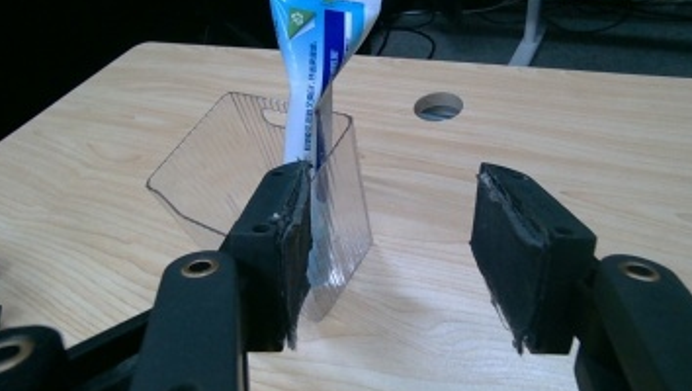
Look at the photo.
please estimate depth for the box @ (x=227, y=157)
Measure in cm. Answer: 31.7 cm
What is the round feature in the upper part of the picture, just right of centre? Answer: A cable hole
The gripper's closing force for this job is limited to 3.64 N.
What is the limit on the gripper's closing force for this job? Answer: The closing force is limited to 3.64 N.
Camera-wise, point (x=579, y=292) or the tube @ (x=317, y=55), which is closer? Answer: Point (x=579, y=292)
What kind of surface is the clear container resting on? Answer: It is resting on a light wood-grain tabletop.
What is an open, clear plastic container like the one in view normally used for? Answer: It is normally used for holding and organising small items.
